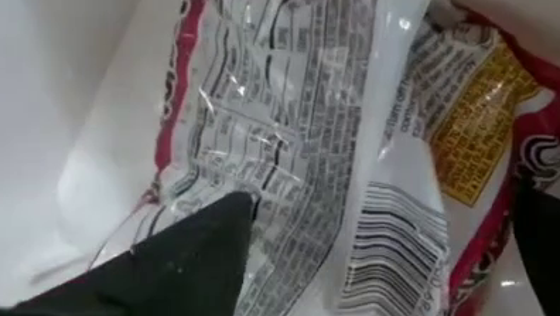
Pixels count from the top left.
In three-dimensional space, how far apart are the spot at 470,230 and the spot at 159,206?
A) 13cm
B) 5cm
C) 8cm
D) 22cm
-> C) 8cm
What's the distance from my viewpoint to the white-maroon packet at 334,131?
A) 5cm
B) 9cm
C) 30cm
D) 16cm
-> B) 9cm
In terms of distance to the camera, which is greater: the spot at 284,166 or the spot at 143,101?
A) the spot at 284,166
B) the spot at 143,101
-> B) the spot at 143,101
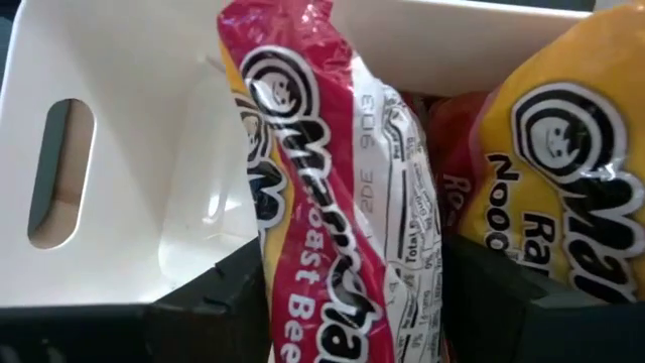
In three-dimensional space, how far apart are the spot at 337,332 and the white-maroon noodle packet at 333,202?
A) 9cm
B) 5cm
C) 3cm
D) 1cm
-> C) 3cm
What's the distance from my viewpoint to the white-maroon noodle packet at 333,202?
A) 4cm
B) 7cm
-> B) 7cm
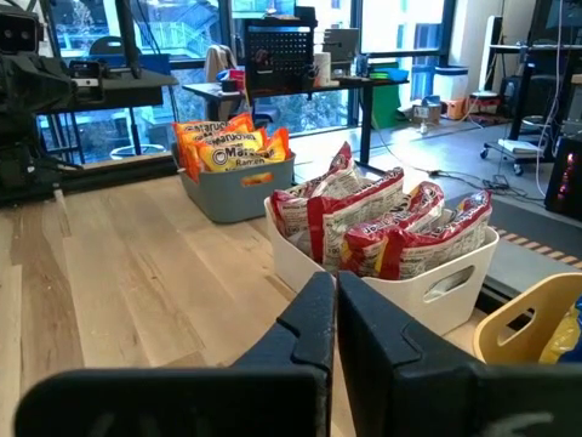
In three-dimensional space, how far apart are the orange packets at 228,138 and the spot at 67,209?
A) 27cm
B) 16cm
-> A) 27cm
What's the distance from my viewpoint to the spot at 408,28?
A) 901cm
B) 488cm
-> B) 488cm
